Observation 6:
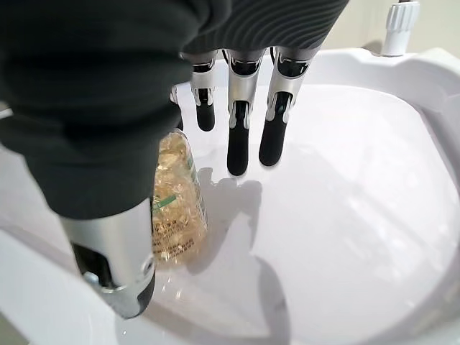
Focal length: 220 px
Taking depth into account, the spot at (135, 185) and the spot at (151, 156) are 1 cm apart.
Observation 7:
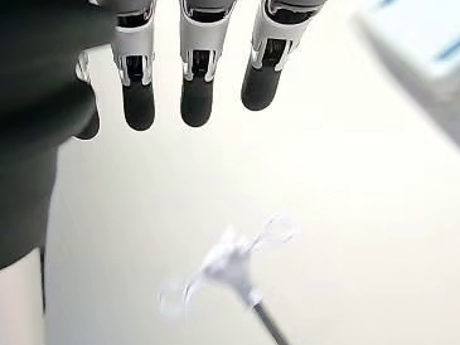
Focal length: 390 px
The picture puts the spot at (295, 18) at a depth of 12 cm.
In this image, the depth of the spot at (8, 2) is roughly 4 cm.
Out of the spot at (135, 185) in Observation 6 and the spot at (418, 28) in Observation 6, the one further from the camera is the spot at (418, 28) in Observation 6.
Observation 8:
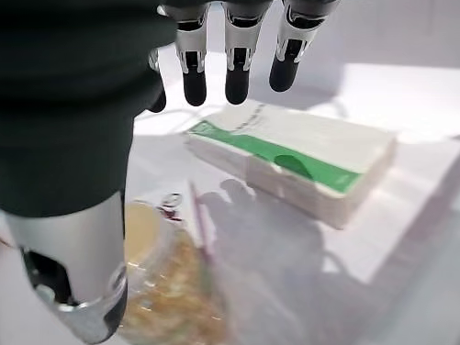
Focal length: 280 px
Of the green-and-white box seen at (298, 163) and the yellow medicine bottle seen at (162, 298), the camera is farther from the green-and-white box.
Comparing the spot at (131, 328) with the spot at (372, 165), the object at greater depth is the spot at (372, 165).
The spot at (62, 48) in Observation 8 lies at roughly 4 cm from the camera.
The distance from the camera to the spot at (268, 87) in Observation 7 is 15 cm.
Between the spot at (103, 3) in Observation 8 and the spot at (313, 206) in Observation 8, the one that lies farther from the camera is the spot at (313, 206) in Observation 8.
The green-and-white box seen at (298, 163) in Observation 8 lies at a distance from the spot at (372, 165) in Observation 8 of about 5 cm.
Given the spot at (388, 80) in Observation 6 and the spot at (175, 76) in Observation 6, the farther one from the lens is the spot at (388, 80) in Observation 6.
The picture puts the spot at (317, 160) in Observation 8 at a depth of 23 cm.
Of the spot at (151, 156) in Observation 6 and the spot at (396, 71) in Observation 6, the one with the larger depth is the spot at (396, 71) in Observation 6.
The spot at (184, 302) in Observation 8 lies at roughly 15 cm from the camera.
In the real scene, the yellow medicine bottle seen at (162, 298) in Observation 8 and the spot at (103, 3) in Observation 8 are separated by 13 cm, point to point.
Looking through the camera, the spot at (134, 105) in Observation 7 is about 14 cm away.
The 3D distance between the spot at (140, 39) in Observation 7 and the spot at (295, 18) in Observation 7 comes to 5 cm.
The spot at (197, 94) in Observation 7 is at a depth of 15 cm.
